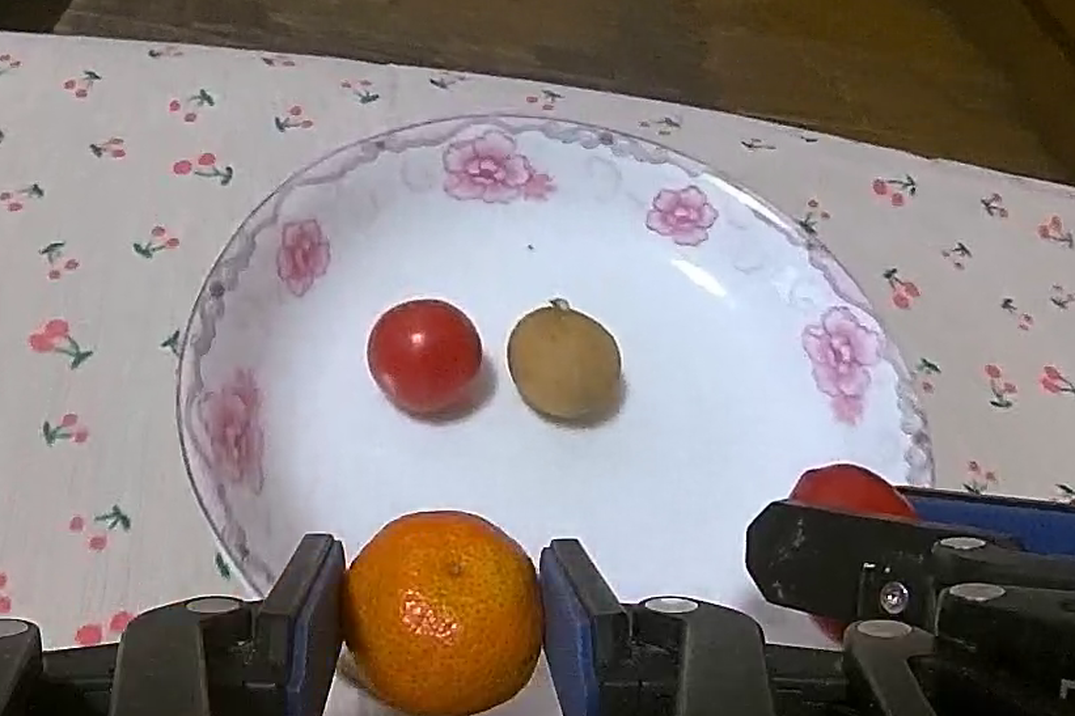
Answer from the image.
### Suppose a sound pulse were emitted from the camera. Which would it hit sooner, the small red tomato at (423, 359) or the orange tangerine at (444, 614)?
the orange tangerine

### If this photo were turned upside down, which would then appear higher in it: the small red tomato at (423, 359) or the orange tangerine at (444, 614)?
the orange tangerine

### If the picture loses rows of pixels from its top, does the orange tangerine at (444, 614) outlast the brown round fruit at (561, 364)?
yes

